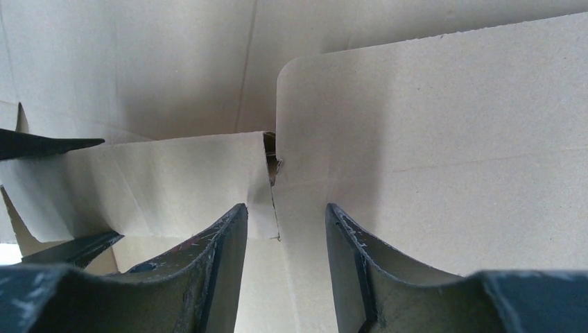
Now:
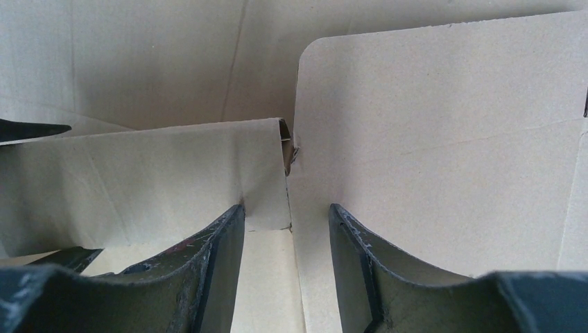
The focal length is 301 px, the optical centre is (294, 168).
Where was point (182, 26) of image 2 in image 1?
[200, 52]
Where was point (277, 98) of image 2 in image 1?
hidden
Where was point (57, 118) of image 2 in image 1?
[106, 133]
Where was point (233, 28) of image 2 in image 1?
[242, 52]
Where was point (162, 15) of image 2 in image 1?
[183, 44]
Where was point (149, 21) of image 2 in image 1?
[173, 50]
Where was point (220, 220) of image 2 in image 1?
on the gripper
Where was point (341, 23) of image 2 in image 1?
[340, 41]
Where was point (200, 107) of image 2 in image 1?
[216, 123]
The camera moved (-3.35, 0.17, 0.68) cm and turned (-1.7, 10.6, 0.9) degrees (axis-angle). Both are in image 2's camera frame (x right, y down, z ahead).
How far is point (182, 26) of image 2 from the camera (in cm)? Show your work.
Match in image 1: (200, 52)
Lens distortion: small
Corrected for the turn = (200, 52) rotated by (1.7, -10.6, -0.9) degrees = (131, 34)
Parallax in x = 131 - 182 = -51 px
Pixels from centre = 131 - 294 = -163 px
Depth = (focal length · move right - pixels from centre · move ahead) / parallax = (301 · (-3.35) - (-163) · 0.68) / (-51) = (-1008.35 - (-110.84)) / (-51) = -897.51 / (-51) = 17.6 cm
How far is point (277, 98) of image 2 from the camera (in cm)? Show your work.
Match in image 1: hidden, so can't triangulate
Estimated depth ≈ 18.4 cm
